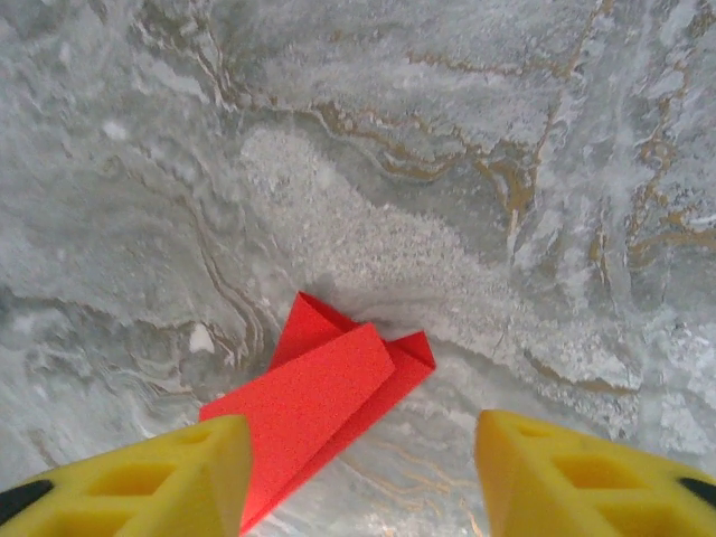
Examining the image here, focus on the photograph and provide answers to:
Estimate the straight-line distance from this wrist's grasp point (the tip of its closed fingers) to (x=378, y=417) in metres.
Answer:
0.105

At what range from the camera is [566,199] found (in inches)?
6.63

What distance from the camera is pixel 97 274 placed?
32.6cm

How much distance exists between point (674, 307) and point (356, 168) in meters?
0.144

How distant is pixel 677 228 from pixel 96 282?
0.356 meters

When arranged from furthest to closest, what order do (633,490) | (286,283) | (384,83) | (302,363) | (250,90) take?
(250,90) > (286,283) > (384,83) > (302,363) > (633,490)

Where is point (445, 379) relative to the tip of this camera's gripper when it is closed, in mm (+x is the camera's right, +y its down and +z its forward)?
(36, 13, 96)

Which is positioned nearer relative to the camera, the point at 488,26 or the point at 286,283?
the point at 488,26

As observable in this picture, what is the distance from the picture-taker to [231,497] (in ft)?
0.269

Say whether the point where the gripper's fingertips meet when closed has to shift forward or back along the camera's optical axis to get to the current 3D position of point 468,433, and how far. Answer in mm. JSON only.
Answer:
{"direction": "forward", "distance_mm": 90}

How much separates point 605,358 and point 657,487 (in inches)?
4.34

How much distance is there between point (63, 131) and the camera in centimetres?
36.1

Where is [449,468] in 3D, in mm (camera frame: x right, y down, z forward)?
(38, 85, 186)

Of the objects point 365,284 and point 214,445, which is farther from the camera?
point 365,284

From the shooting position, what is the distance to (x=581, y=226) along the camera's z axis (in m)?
0.165

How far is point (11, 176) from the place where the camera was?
0.405 metres

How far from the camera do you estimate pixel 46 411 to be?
1.164 feet

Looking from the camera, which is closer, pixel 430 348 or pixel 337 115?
pixel 430 348

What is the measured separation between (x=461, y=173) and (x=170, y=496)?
16.5cm

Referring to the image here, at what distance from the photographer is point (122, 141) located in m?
0.318

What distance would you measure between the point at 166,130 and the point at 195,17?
0.247 feet

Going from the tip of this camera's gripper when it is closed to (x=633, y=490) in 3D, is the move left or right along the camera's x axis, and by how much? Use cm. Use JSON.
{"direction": "right", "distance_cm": 3.7}

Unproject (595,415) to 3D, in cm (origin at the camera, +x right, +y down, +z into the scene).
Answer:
(8.7, 5.4, 16.0)

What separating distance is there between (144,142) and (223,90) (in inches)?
3.13

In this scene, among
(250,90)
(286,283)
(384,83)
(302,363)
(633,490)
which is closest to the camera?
(633,490)

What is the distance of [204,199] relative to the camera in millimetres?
271

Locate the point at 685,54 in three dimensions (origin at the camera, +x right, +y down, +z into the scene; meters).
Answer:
(0.114, -0.075, 0.151)
